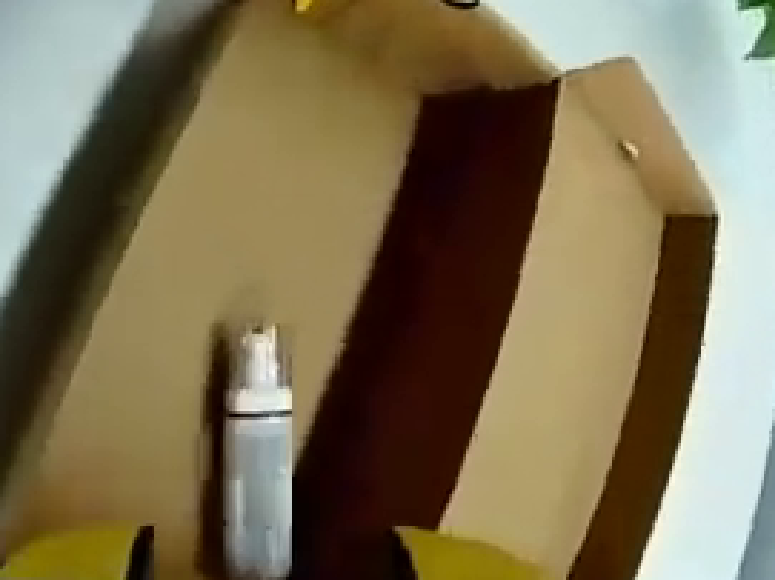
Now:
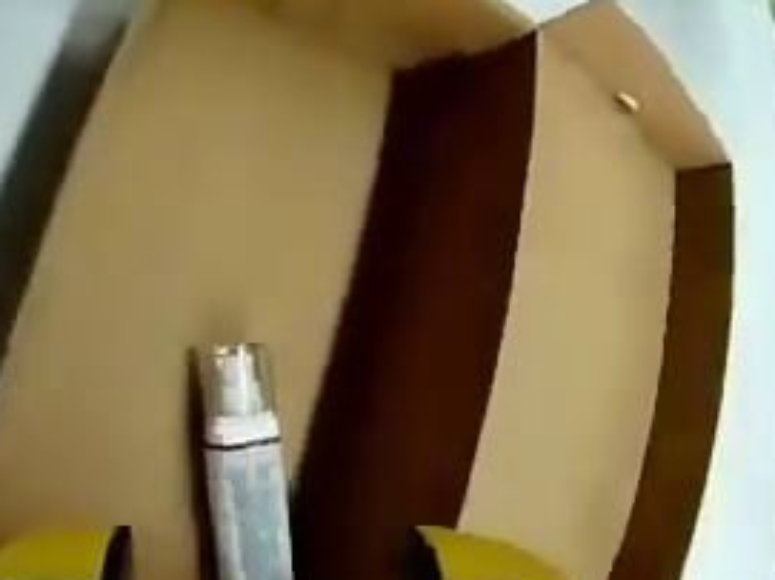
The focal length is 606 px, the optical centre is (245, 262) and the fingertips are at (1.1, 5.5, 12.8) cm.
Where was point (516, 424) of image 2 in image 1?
[500, 438]
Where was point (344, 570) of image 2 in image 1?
[340, 539]
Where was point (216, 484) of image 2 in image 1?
[230, 449]
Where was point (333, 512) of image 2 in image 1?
[333, 488]
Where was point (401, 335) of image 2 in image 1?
[407, 338]
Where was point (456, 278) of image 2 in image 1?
[462, 291]
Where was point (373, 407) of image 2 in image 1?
[375, 399]
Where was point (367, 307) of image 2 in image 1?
[379, 305]
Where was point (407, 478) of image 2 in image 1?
[402, 467]
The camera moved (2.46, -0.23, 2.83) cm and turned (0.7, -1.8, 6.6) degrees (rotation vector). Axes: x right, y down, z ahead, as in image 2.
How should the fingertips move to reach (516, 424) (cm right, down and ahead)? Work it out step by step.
Match in image 1: (500, 438)
Lens distortion: too large to triangulate
Depth by eye ≈ 20.9 cm
Right of the camera ≈ 10.4 cm
Down from the camera ≈ 6.2 cm
From the fingertips = (right, down, depth) - fingertips = (10.4, 6.2, 20.9) - (1.1, 5.5, 12.8) = (9.3, 0.7, 8.1) cm
Is that point where the fingertips would close? no
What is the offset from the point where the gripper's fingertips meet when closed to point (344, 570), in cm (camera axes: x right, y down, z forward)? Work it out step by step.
Match in image 1: (340, 539)
Lens distortion: large, but it has little effect on this depth
Without the rotation = (340, 539) rotated by (-0.7, 1.8, -6.6) degrees = (392, 536)
Disparity in x = 392 - 344 = 48 px
Pixels from centre = 392 - 245 = 147 px
Depth = (focal length * move right - pixels from centre * move ahead) / disparity = (606 * 2.46 - 147 * 2.83) / 48 = (1490.76 - 416.01) / 48 = 1074.75 / 48 = 22.4 cm
Right of the camera ≈ 4.1 cm
Down from the camera ≈ 12.7 cm
From the fingertips = (right, down, depth) - fingertips = (4.1, 12.7, 22.4) - (1.1, 5.5, 12.8) = (3.0, 7.2, 9.6) cm
Is that point where the fingertips would close? no
